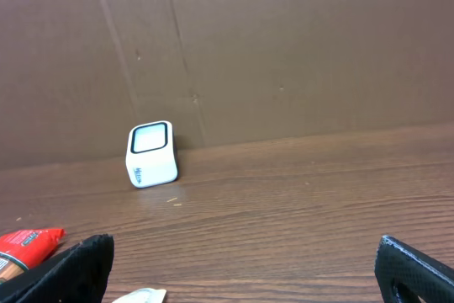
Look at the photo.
Q1. What side-to-side motion aligns the claw with the red-topped packet?
A1. Close to 0.292 m left.

Q2. Along the line the hand is pointing, how far ahead of the fingertips does the red-topped packet lie?
A2. Around 0.193 m to go.

Q3. What's the gripper-frame vertical offset between the gripper's line and the red-topped packet?
A3. Move 0.195 m down.

